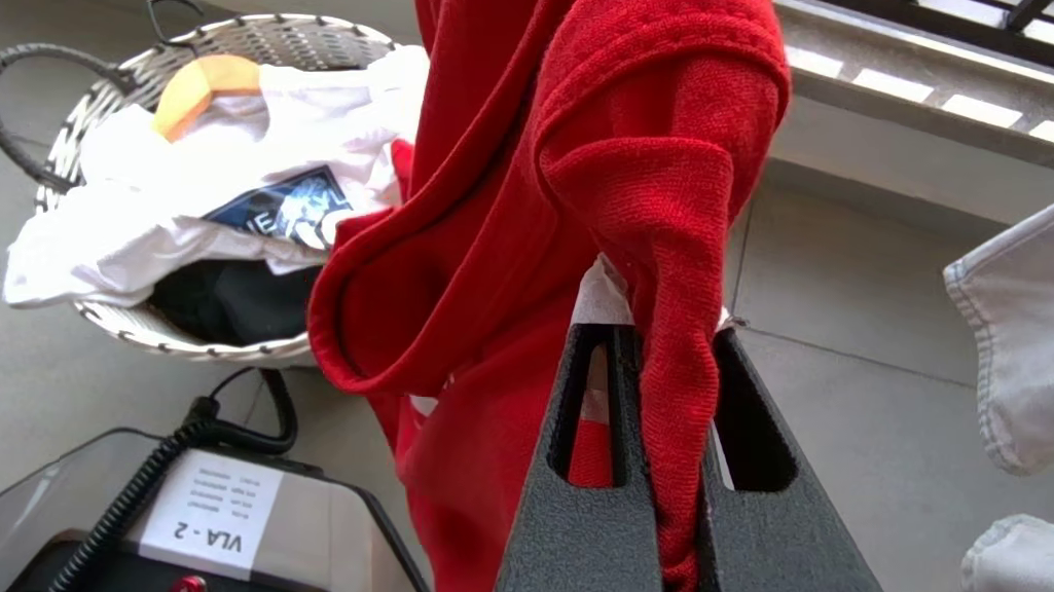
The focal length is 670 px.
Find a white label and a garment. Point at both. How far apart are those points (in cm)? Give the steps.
White label: pixel (204, 528), depth ≈ 61.0 cm
Garment: pixel (237, 194), depth ≈ 60.2 cm
Offset in the image plane ≈ 30.7 cm
Depth offset = 61.0 − 60.2 = 0.8 cm
Distance = √(offset in the image plane² + depth offset²) = √(30.7² + 0.8²) = 30.7 cm
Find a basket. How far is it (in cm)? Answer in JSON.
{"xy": [310, 42], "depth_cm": 69.6}
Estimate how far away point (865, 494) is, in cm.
94.7
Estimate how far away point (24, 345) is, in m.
0.88
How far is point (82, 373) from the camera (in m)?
0.88
